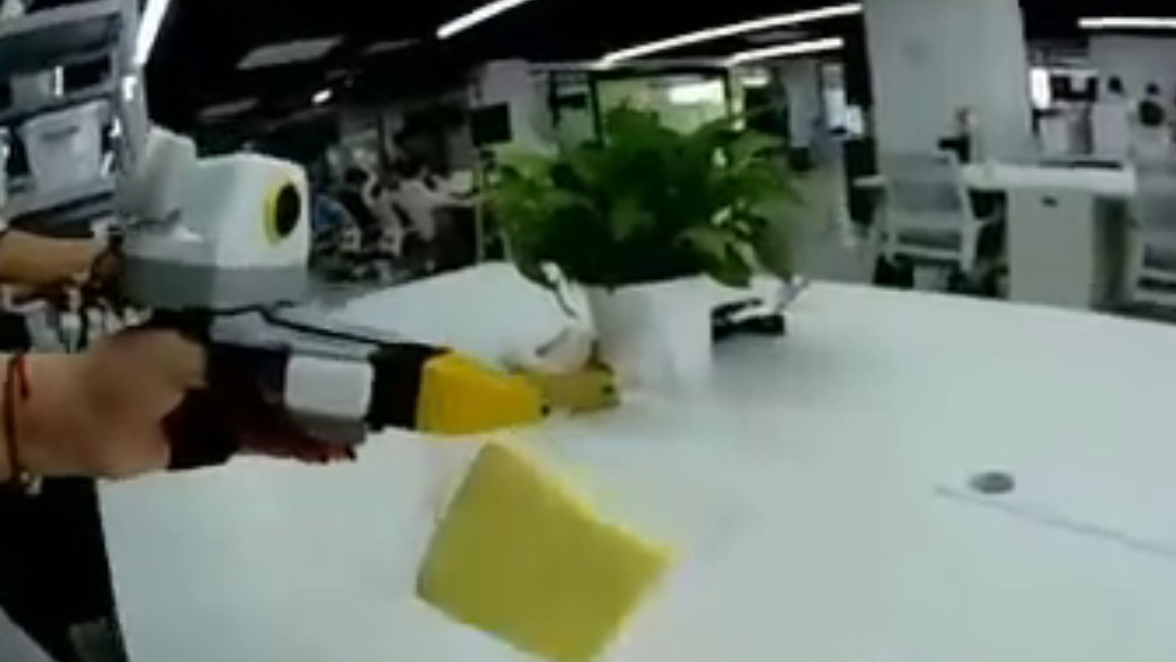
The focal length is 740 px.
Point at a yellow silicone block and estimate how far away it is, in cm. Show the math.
Pixel: (523, 565)
Endpoints: (449, 507), (617, 627)
Span in the image = sqrt((617 - 449)**2 + (627 - 507)**2) = 206 px
Actual span ~ 8.0 cm
Depth = focal length * actual span / span in the image = 740 * 8.0 / 206 = 28.7 cm
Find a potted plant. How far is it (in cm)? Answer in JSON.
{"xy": [645, 208], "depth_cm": 77.7}
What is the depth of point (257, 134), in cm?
491.6
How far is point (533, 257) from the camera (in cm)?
89.2
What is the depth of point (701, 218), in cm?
79.4
